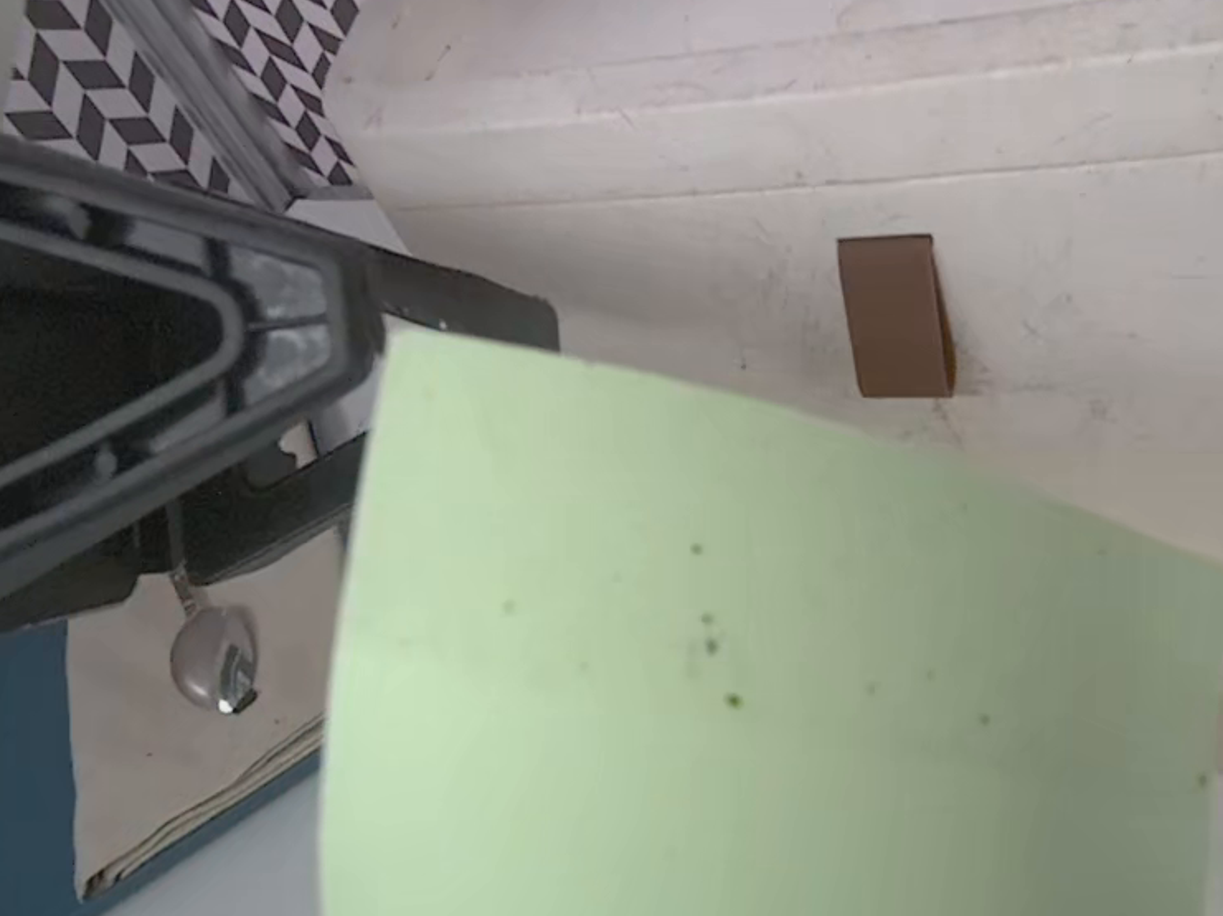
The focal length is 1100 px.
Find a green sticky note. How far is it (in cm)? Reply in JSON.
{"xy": [766, 735], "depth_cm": 6.2}
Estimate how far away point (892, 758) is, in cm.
6.3
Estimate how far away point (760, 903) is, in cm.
6.3
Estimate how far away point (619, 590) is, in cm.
6.3
